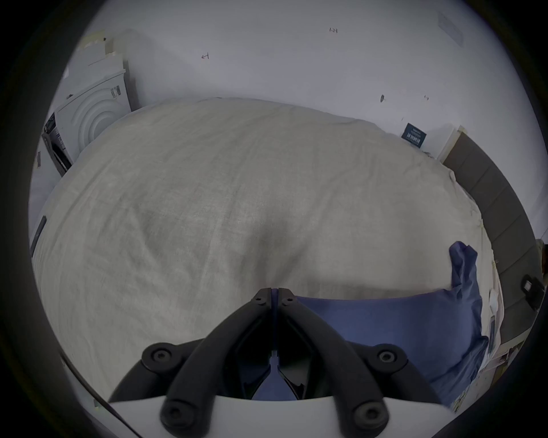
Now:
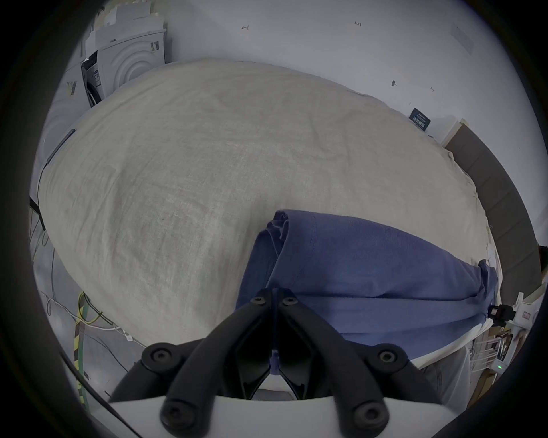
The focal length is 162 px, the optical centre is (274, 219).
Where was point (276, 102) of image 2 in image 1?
[214, 225]
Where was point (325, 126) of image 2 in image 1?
[283, 270]
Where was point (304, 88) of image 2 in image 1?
[267, 152]
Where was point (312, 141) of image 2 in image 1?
hidden
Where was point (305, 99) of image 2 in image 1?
[262, 191]
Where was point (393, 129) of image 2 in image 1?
[390, 187]
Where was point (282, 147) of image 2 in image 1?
hidden
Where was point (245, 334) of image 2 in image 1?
on the gripper
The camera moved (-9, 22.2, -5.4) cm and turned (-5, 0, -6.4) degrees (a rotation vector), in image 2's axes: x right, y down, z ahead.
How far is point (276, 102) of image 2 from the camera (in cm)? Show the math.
Same point in image 1: (214, 225)
Lens distortion: too large to triangulate
Depth by eye: about 27.8 cm
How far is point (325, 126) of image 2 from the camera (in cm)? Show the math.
Same point in image 1: (283, 270)
Lens distortion: too large to triangulate
Depth by eye: about 25.9 cm
